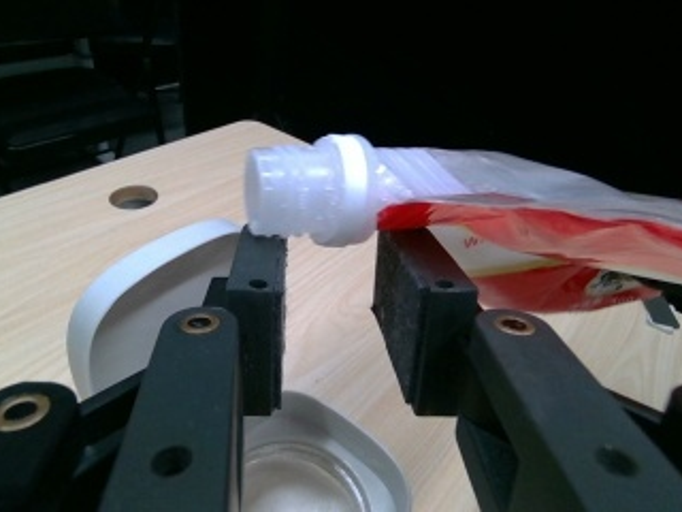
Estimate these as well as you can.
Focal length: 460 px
(1) whats closer to the camera the container at (x=171, y=278) or the spout at (x=310, y=193)
Tell me briefly.
Solution: That's the spout.
(2) I'm wondering how far the container at (x=171, y=278) is from the spout at (x=310, y=193). [inches] A rough figure will do. Tell me briefly.
Solution: Around 3 inches, point to point.
(3) Is the camera closer to pixel (x=463, y=353) than to pixel (x=175, y=481)? (yes/no)
Solution: no
